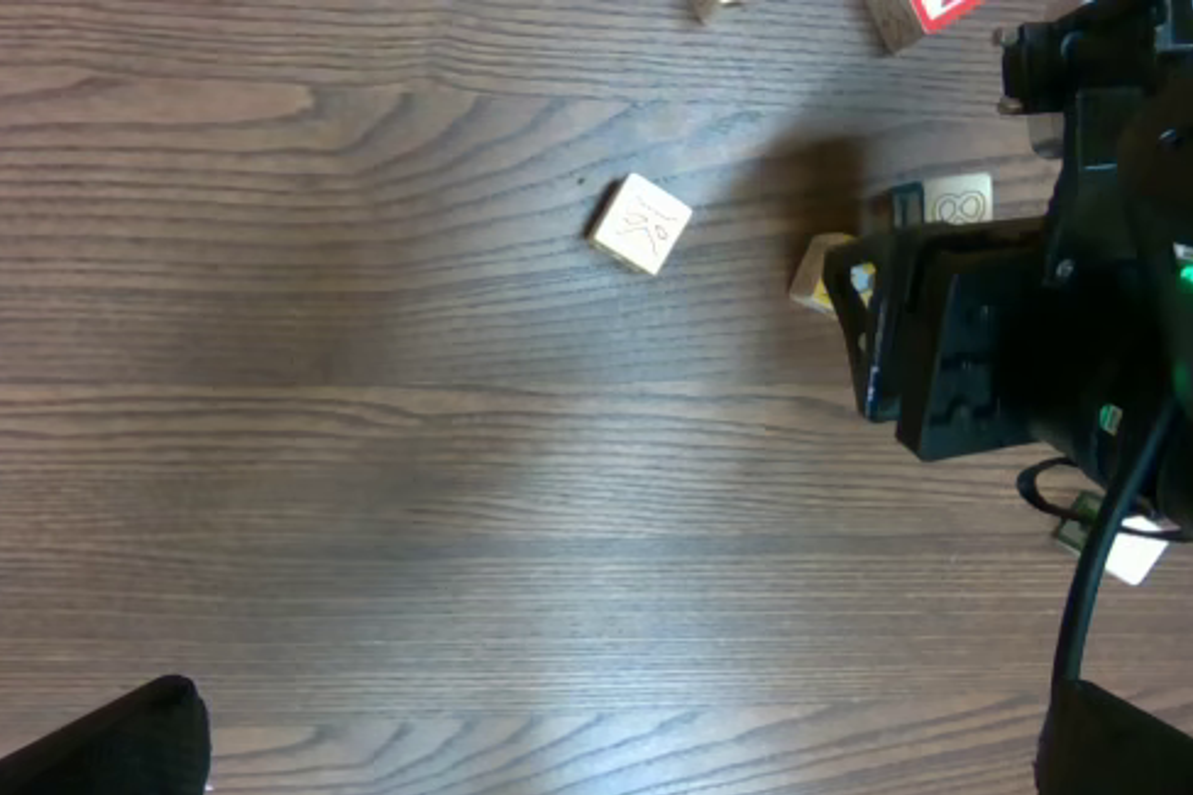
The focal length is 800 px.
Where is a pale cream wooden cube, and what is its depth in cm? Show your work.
Location: (639, 228)
Endpoints: (620, 258), (662, 189)
Size in the image = √((662 - 620)² + (258 - 189)²) = 81 px
True size ≈ 3.2 cm
Distance = focal length · true size / size in the image = 800 · 3.2 / 81 = 31.6 cm
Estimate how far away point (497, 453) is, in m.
0.357
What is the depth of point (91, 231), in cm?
31.7
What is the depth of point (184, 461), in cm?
34.0
